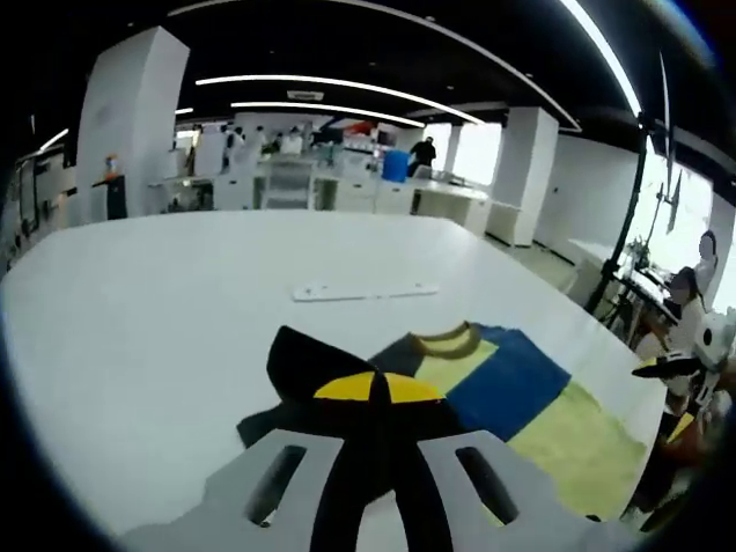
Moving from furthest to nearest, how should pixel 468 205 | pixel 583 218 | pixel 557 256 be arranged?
pixel 557 256 > pixel 583 218 > pixel 468 205

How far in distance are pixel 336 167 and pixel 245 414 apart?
247.4 cm

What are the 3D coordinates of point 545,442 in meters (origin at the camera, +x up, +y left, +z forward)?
(-0.213, -0.220, 0.193)

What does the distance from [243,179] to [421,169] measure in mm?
2852

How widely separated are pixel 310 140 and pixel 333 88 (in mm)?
1549

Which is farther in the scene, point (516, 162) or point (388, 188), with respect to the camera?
point (516, 162)

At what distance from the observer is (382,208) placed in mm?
2419

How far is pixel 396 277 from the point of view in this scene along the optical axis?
541 millimetres

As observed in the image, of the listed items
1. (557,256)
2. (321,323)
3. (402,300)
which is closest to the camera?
(321,323)

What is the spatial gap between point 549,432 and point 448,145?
274.00 inches

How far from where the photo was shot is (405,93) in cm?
421.2

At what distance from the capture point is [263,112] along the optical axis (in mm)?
5329

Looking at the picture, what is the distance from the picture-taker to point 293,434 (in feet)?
0.206

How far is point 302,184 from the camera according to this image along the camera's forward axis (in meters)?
2.036

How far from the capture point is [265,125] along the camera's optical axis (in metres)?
5.478

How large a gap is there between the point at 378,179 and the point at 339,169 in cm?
43.2

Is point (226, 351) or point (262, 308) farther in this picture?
point (262, 308)

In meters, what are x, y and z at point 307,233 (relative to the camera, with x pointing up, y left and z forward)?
(0.126, 0.180, 0.704)

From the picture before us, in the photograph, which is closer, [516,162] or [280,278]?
[280,278]

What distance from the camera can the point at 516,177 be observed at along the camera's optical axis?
3.550m

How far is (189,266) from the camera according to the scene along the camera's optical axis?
442 mm

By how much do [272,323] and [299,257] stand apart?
0.237 metres

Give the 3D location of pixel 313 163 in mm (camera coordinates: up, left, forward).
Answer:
(977, 489, 1958)
